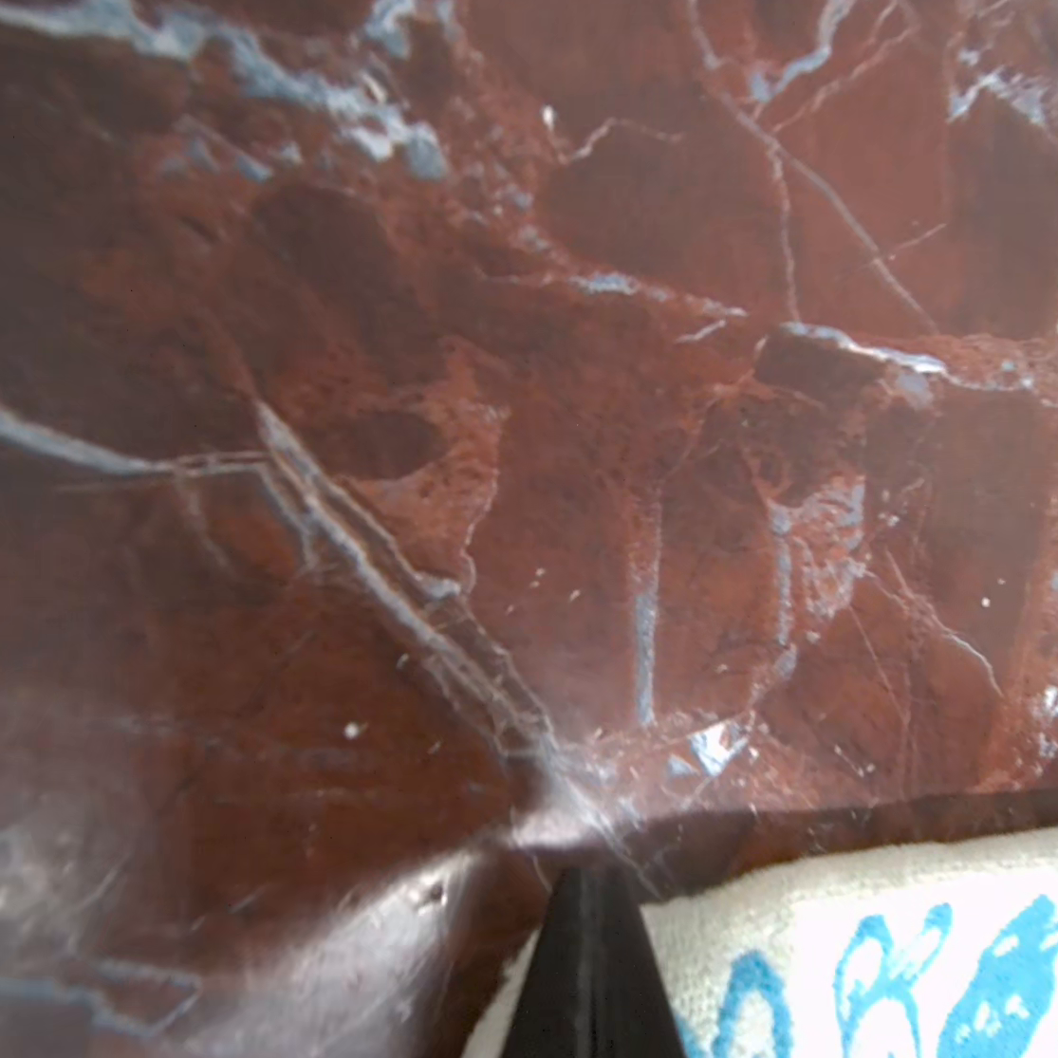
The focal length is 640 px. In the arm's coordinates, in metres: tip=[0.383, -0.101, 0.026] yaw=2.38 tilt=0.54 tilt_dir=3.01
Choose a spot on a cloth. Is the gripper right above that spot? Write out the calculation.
Cloth: at (989, 972)
Going straight down, the gripper lands at: (547, 846)
Error right in the image ≈ 0.117 m
Error up in the image ≈ -0.063 m
Image right, in the arm's axes = (cos(yaw), sin(yaw)) = (cos(2.38), sin(2.38)) = (-0.724, 0.690)
Image up, in the arm's axes = (-sin(yaw), cos(yaw)) = (-0.690, -0.724)
Move = error right × image right + error up × image up = 0.117 × (-0.724, 0.690) + (-0.063) × (-0.690, -0.724) = (-0.041, 0.126) m
Target = tip + move = (0.383, -0.101) + (-0.041, 0.126) = (0.342, 0.025) m
Distance to move = √((-0.041)² + 0.126²) = 0.133 m
Lined up (within 0.02 m)? 0.133 ≥ 0.02, so no
